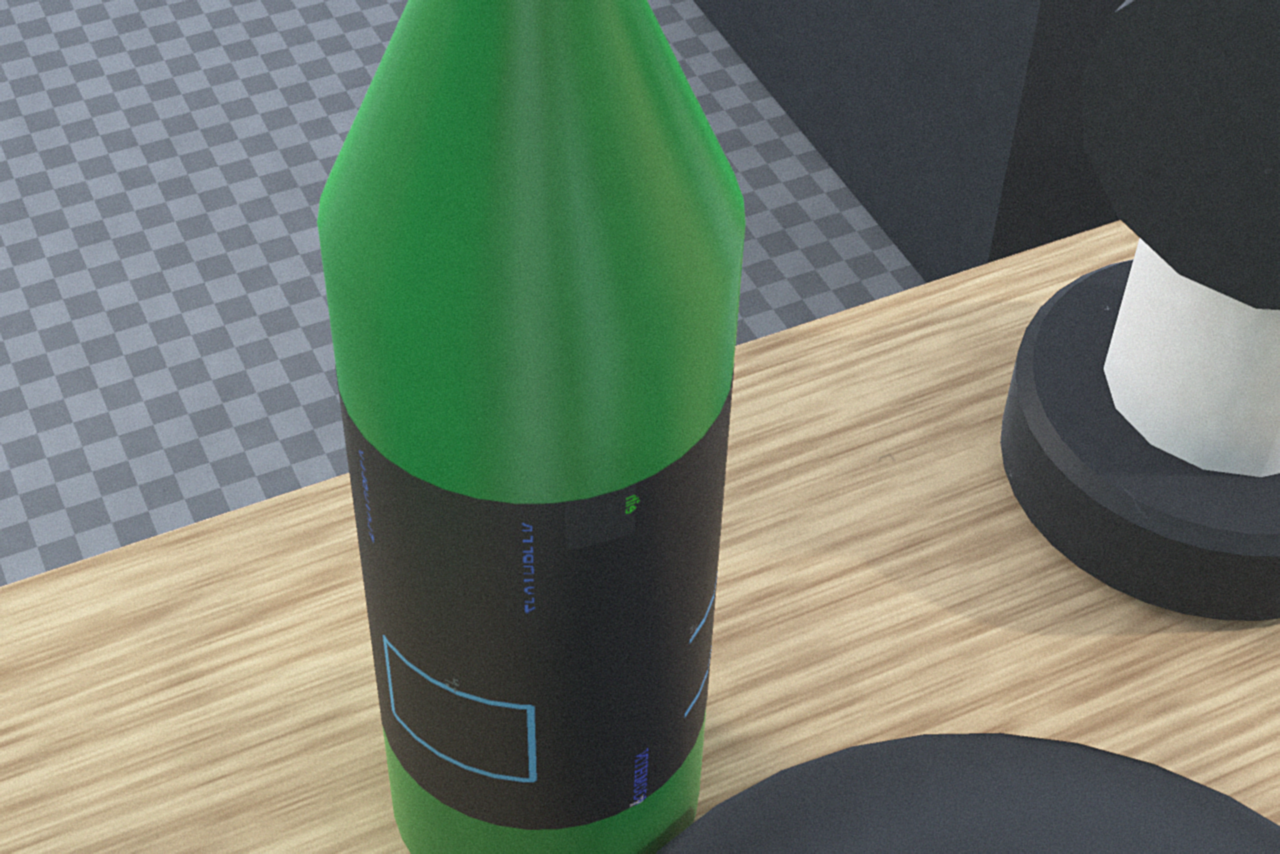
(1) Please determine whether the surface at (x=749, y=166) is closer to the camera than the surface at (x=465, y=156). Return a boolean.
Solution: false
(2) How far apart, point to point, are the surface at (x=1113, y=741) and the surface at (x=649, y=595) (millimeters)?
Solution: approx. 172 millimetres
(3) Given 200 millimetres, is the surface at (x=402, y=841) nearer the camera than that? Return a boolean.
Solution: false
